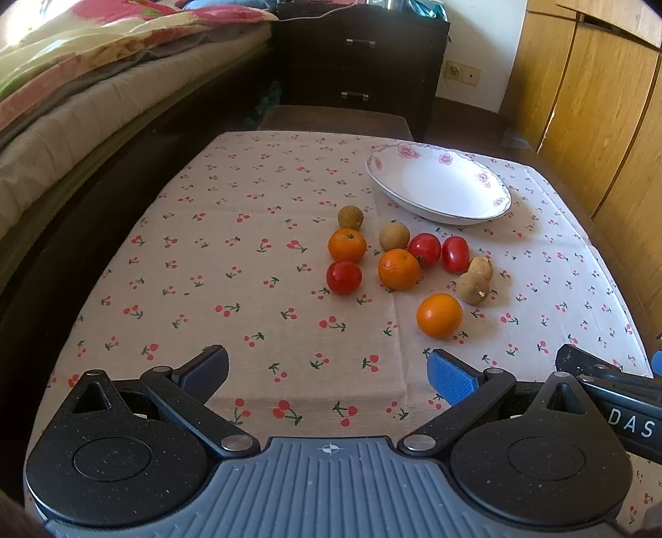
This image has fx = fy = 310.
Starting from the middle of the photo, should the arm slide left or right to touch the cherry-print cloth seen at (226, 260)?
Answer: Left
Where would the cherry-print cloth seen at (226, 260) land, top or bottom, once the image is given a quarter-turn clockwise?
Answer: Top
